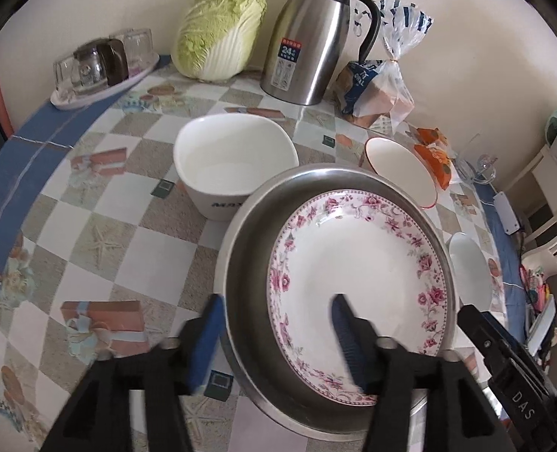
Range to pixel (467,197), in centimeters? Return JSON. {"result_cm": 39.5}
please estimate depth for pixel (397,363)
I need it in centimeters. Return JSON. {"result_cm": 5.9}
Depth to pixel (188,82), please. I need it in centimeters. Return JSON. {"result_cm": 35.4}
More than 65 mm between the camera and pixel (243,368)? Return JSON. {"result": true}
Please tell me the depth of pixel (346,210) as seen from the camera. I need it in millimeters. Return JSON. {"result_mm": 206}
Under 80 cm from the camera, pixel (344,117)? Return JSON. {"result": true}
